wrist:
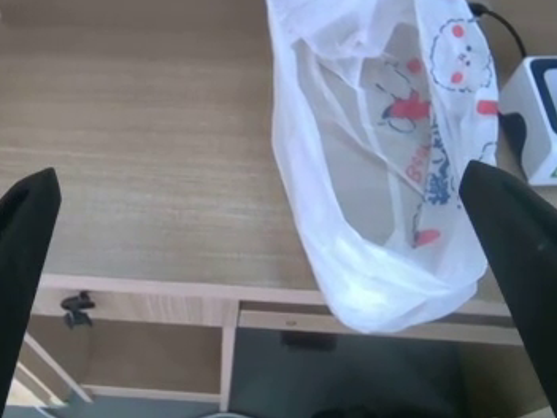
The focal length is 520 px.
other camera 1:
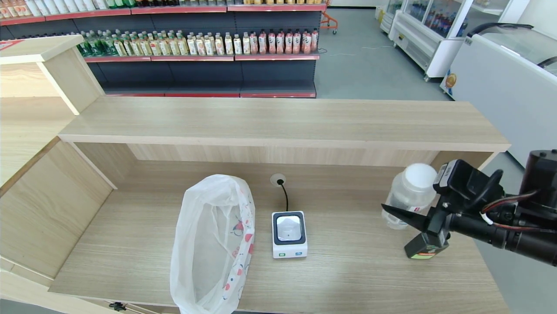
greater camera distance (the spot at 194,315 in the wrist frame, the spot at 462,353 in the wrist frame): spot at 462,353 in the wrist frame
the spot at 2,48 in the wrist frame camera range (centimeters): 56.2
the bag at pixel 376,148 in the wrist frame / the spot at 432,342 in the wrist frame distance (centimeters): 77.5
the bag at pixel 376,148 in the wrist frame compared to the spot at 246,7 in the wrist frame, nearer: bag at pixel 376,148 in the wrist frame
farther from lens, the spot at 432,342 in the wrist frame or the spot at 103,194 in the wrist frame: spot at 432,342 in the wrist frame
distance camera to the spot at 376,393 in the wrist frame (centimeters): 111.9
